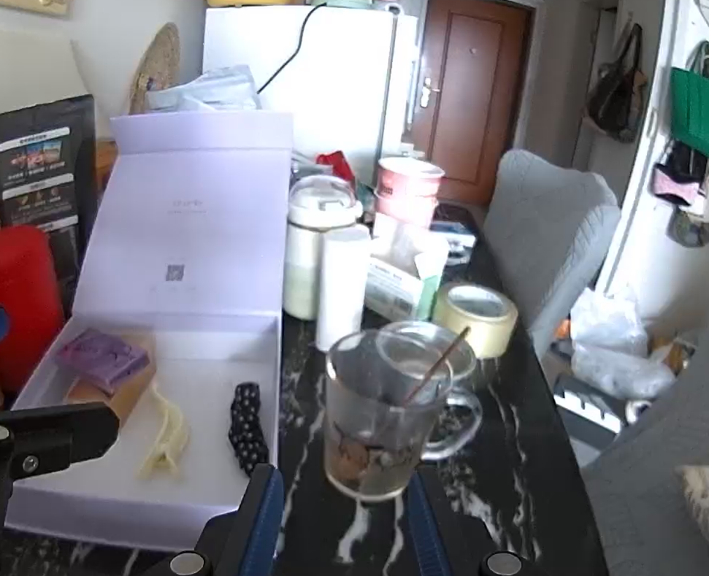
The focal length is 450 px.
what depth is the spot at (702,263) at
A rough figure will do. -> About 171 cm
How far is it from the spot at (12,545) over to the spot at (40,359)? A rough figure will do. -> About 19 cm
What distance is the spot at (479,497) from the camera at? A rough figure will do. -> About 33 cm
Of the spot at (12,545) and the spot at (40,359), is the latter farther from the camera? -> Yes
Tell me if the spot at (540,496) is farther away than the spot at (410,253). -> No
